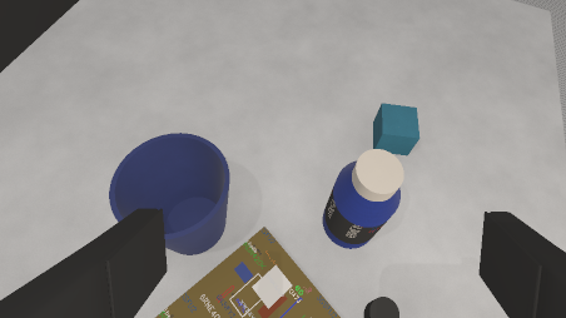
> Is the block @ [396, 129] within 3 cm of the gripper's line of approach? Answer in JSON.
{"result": false}
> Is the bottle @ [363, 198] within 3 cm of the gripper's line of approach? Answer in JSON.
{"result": false}
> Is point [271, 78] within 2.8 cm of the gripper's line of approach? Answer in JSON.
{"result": false}
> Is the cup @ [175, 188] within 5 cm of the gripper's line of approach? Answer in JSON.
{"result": false}
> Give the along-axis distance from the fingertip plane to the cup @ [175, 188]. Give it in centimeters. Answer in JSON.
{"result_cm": 15.7}
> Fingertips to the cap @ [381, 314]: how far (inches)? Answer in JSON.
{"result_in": 6.9}
